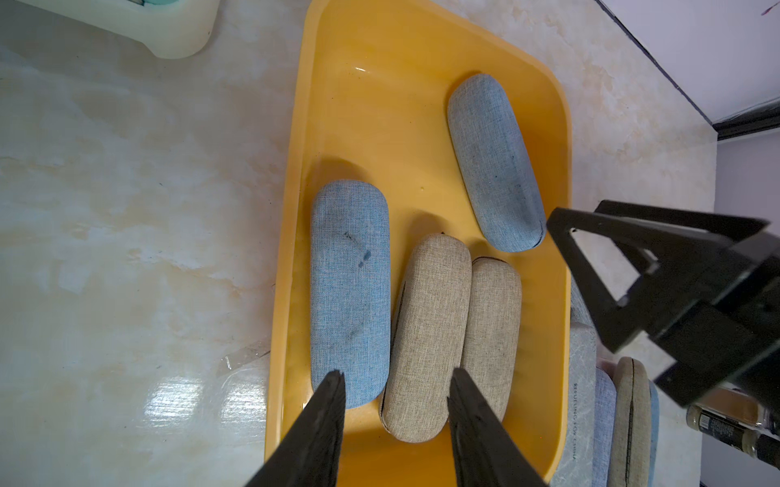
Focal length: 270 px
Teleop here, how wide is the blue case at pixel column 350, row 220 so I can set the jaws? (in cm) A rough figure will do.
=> 6
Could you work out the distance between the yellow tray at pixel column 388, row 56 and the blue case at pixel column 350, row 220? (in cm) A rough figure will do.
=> 14
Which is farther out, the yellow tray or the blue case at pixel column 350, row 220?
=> yellow tray
